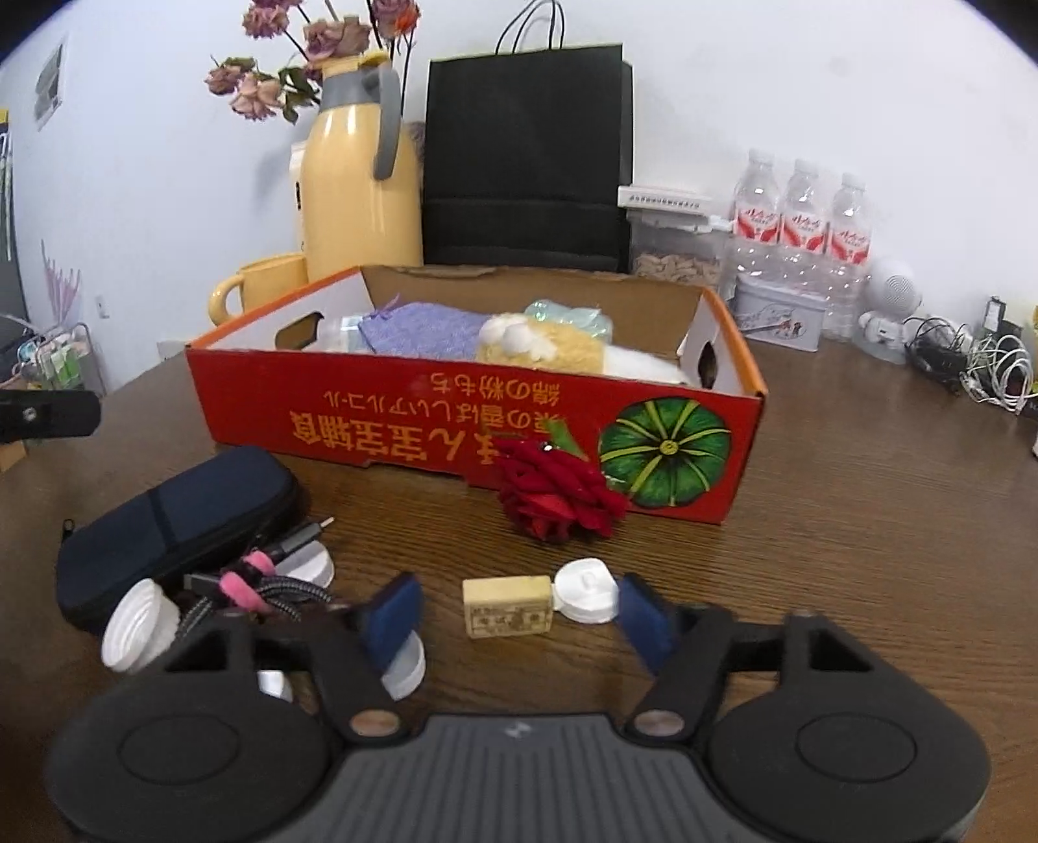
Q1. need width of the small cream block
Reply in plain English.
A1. 30 mm

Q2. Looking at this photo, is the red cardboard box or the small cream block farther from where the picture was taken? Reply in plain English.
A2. It's the red cardboard box.

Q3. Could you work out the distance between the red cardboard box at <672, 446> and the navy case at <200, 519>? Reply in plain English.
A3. About 212 mm.

